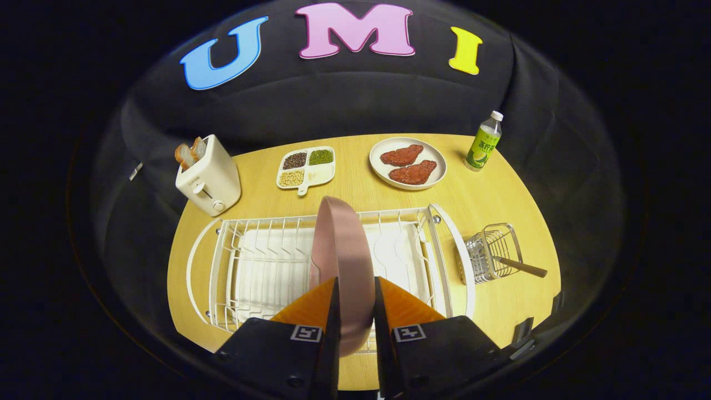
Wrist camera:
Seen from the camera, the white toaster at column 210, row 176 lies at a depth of 294 mm.
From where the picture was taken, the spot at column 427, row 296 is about 264 mm away.
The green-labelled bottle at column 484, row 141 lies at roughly 353 mm from the camera.
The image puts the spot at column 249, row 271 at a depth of 293 mm.
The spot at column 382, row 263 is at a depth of 306 mm.
